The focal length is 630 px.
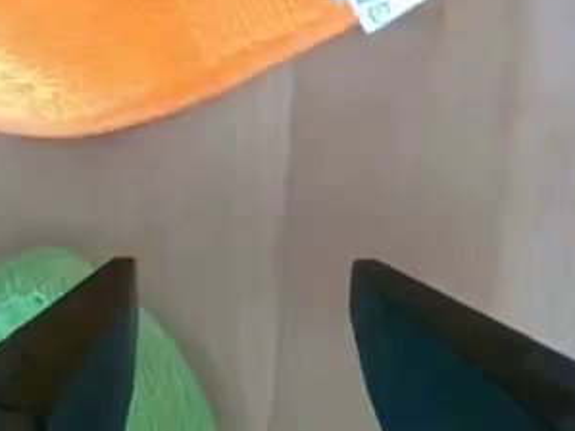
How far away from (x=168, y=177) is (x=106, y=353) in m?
0.068

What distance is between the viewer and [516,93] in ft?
0.492

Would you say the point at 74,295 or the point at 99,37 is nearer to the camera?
the point at 74,295

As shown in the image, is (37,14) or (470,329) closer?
(470,329)

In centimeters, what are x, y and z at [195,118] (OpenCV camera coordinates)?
(-2.2, -2.3, 14.4)

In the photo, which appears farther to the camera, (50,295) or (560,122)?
(560,122)

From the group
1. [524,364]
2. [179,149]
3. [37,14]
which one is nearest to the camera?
[524,364]

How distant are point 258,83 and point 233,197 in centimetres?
2.7

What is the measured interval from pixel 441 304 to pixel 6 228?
102mm

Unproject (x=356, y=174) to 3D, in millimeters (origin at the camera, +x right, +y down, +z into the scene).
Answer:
(15, -10, 149)

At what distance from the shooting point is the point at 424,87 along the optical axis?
0.485 ft

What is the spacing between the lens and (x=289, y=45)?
140 mm

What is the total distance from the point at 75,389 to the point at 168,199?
8.0cm

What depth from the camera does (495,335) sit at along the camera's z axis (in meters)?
0.086

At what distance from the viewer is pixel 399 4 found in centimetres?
14.1

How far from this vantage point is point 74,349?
0.074m

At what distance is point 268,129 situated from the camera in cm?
14.6

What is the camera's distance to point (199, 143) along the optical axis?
0.145 meters

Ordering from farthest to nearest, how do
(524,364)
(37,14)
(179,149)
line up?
(179,149)
(37,14)
(524,364)

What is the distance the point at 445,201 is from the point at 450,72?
0.096ft

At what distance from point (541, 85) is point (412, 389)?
8.8cm

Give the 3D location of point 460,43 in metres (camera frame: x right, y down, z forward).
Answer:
(0.038, -0.039, 0.147)

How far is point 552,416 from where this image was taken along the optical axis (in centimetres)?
6.7
